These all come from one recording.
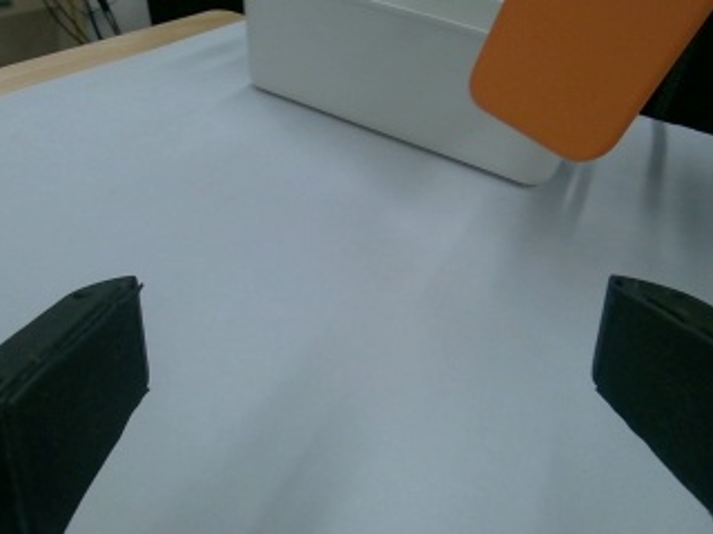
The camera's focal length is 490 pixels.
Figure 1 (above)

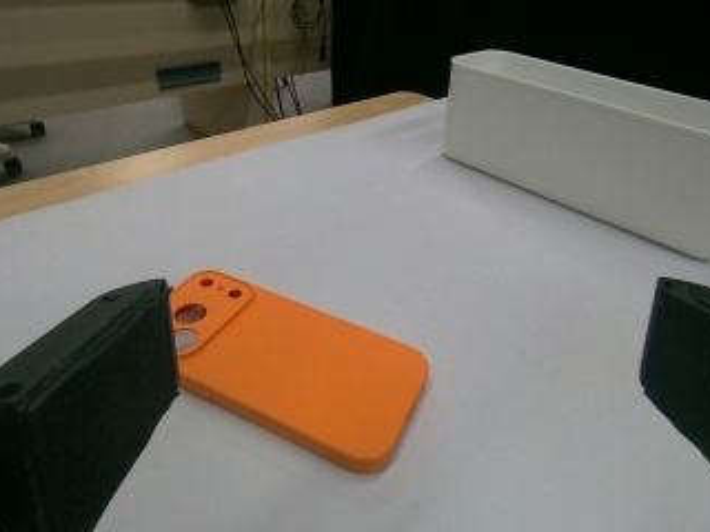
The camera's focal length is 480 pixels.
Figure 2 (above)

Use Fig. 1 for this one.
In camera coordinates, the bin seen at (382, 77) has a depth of 35.3 cm.
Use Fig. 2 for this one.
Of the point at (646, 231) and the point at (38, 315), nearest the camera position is the point at (38, 315).
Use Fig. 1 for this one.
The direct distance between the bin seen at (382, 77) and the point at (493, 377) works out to 23.1 cm.
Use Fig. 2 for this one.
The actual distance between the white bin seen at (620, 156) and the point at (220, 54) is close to 142.2 cm.
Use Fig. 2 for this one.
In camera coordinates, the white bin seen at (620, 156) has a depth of 37.3 cm.
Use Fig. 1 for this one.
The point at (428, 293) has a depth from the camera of 26.4 cm.
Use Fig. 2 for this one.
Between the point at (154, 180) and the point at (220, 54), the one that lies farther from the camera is the point at (220, 54).
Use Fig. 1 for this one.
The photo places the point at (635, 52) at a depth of 19.8 cm.
